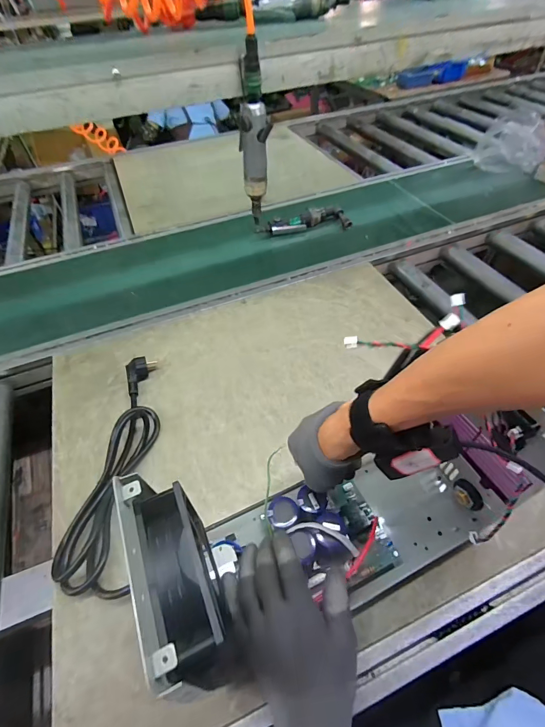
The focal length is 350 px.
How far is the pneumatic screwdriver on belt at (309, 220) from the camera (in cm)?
92.7
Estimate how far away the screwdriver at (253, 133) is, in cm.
58.4
